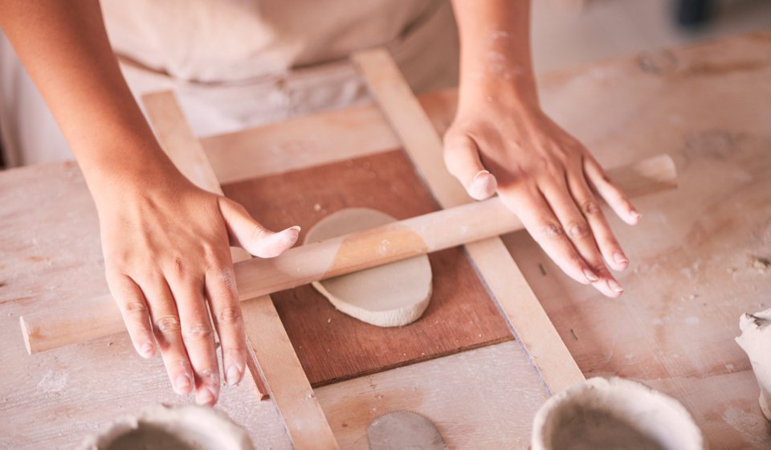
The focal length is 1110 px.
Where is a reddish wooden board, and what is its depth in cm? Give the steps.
Position in the image: (350, 335)
Edges: (285, 173), (439, 354)
Size in pixels = √((439 - 285)² + (354 - 173)²) = 238 px
True size ≈ 16.6 cm
Depth = focal length × true size / size in pixels = 1110 × 16.6 / 238 = 77.4 cm
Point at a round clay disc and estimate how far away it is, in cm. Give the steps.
Position in the image: (378, 282)
Edges: (324, 218), (414, 321)
Size in pixels = √((414 - 324)² + (321 - 218)²) = 137 px
True size ≈ 9.5 cm
Depth = focal length × true size / size in pixels = 1110 × 9.5 / 137 = 77.0 cm
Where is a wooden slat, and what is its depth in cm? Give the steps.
Position in the image: (455, 195)
Edges: (366, 51), (569, 386)
Size in pixels = √((569 - 366)² + (386 - 51)²) = 392 px
True size ≈ 28.3 cm
Depth = focal length × true size / size in pixels = 1110 × 28.3 / 392 = 80.1 cm
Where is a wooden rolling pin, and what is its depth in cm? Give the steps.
Position in the image: (333, 256)
Edges: (25, 338), (675, 174)
Size in pixels = √((675 - 25)² + (338 - 174)²) = 670 px
True size ≈ 46.5 cm
Depth = focal length × true size / size in pixels = 1110 × 46.5 / 670 = 77.0 cm
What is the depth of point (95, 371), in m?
0.733
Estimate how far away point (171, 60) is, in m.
0.967
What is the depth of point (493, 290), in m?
0.777
